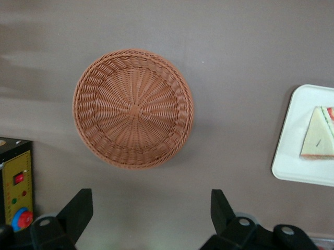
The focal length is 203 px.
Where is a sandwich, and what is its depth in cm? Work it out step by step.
Pixel: (318, 136)
Edges: (317, 106), (317, 159)
Size in the image = 159 - 106 = 53 px
True size ≈ 14.7 cm
Depth = focal length · true size / size in the image = 203 · 14.7 / 53 = 56.3 cm
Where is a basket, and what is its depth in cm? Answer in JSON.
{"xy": [133, 108], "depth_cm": 52.7}
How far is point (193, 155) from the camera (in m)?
0.57
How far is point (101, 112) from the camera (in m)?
0.53
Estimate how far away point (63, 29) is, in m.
0.50
